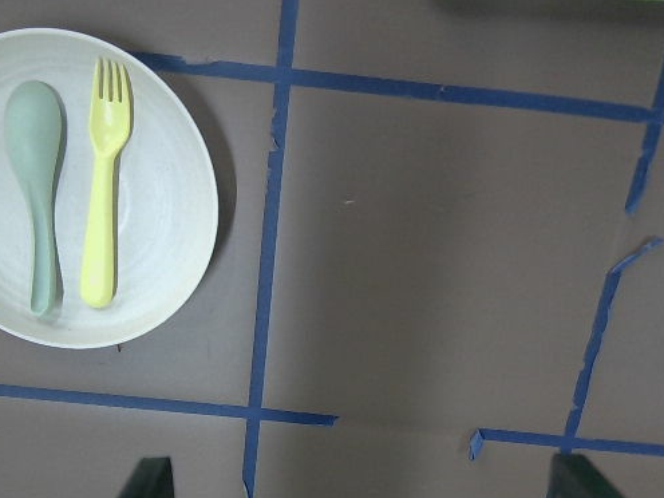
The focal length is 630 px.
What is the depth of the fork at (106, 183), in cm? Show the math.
Physical size: about 15.8 cm
Endpoints: (100, 307), (113, 62)
Size in pixels = sqrt((113 - 100)^2 + (307 - 62)^2) = 245 px
Depth = focal length * physical size / size in pixels = 630 * 15.8 / 245 = 40.6 cm
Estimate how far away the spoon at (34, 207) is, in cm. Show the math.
Physical size: about 15.3 cm
Endpoints: (34, 80), (34, 312)
Size in pixels = 312 - 80 = 232 px
Depth = focal length * physical size / size in pixels = 630 * 15.3 / 232 = 41.5 cm
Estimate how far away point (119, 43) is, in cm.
39.0
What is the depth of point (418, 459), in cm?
48.1
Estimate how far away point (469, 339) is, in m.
0.449
